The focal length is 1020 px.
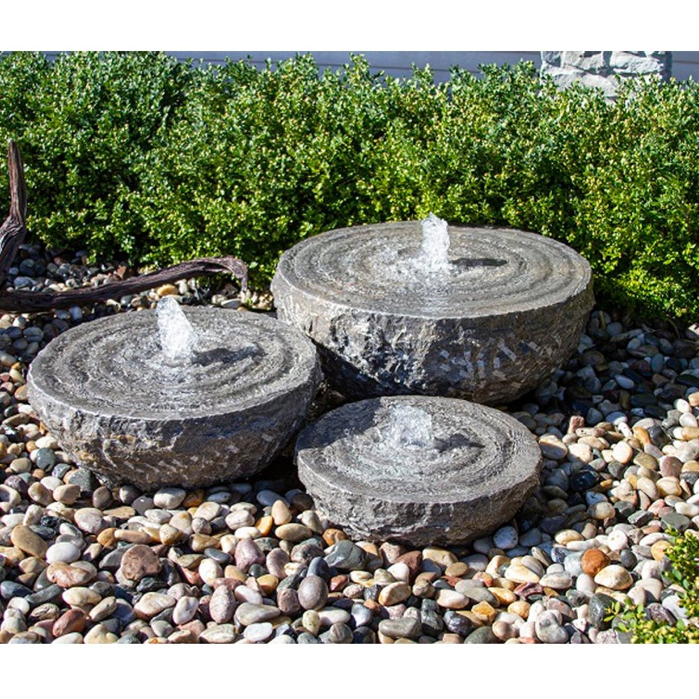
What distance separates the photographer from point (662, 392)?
428 centimetres

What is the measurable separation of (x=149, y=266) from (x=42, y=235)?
1.93 ft

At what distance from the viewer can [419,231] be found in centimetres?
465

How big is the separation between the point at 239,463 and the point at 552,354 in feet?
4.31

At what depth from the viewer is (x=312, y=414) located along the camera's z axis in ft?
13.6

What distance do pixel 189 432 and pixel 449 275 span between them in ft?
4.48

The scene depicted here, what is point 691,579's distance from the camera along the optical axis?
266 centimetres

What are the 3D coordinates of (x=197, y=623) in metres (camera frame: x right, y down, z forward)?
(-0.44, 0.79, 2.93)

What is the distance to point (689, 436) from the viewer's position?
396 cm

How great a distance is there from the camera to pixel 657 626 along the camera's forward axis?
8.52 ft

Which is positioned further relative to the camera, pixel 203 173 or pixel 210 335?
pixel 203 173

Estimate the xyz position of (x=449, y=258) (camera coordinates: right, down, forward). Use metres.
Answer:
(0.42, -0.38, 4.29)

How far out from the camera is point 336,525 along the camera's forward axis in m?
3.34

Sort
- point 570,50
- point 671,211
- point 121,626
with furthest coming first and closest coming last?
point 570,50, point 671,211, point 121,626

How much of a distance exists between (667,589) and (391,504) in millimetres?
866

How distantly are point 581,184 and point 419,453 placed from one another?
196 cm

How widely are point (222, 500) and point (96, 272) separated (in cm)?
226

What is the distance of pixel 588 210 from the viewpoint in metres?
4.69

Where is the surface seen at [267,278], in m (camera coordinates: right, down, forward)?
(-0.40, -0.35, 5.00)

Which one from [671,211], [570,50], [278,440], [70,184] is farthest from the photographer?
[570,50]

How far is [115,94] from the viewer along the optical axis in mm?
5715

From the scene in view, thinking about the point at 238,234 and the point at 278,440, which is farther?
the point at 238,234

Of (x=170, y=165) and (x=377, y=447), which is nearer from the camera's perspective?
(x=377, y=447)
